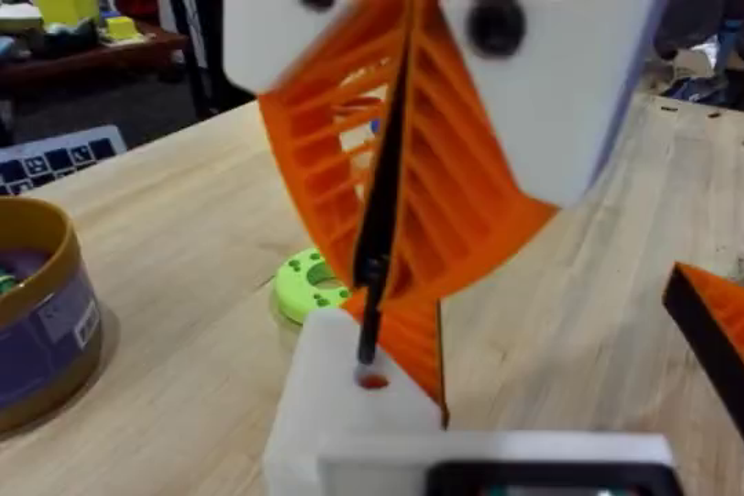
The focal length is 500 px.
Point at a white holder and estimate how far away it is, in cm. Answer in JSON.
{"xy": [338, 412], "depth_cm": 11.2}
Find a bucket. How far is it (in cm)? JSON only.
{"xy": [33, 331], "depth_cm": 28.4}
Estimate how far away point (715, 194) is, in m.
0.599
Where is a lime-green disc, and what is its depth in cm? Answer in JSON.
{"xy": [310, 281], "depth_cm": 42.1}
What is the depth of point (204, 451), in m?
0.305
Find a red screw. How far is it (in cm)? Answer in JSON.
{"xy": [368, 378], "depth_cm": 11.1}
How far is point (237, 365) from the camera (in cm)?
35.9
